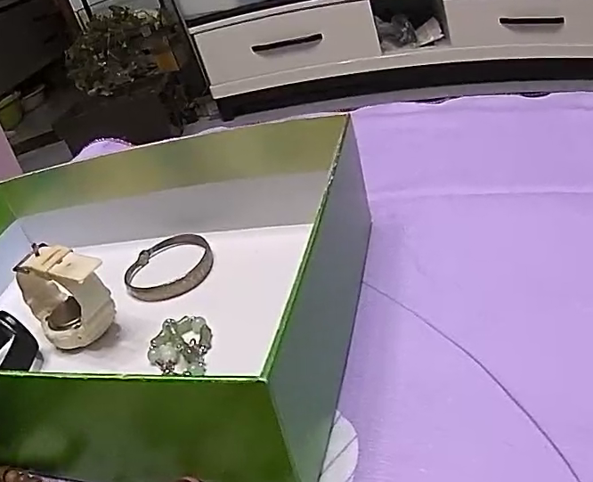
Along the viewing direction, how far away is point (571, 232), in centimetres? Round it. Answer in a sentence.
In this image, the depth of point (571, 232) is roughly 30 centimetres.
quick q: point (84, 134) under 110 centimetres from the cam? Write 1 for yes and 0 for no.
0
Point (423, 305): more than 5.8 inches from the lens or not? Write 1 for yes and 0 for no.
1
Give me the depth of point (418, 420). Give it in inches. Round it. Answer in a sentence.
Looking through the camera, point (418, 420) is about 8 inches away.
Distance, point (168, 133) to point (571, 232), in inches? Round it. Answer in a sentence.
The direct distance between point (168, 133) and point (571, 232) works out to 65 inches.
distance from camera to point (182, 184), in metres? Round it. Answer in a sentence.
Seen from the camera, point (182, 184) lies at a depth of 0.36 metres.
